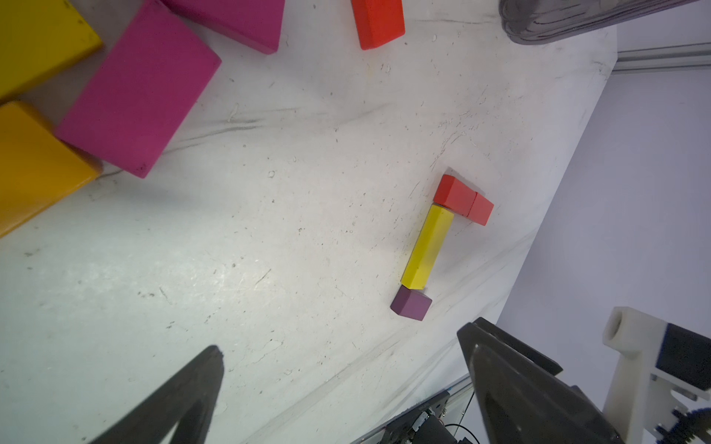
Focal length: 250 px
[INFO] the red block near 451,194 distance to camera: 0.26 m
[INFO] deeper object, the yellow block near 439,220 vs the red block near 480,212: the red block
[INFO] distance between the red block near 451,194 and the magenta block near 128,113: 0.25 m
